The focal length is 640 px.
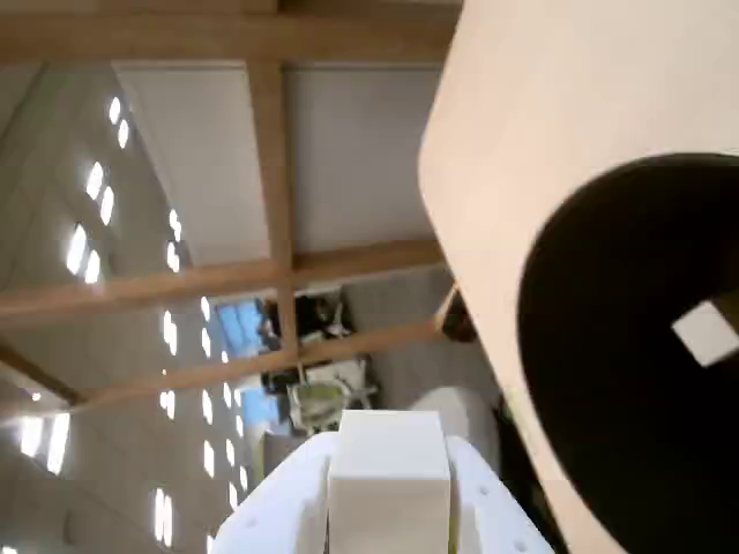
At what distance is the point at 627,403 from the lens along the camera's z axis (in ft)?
0.881

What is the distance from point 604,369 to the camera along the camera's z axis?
27.3 centimetres

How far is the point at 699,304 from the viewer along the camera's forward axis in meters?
0.270

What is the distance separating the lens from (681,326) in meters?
0.278
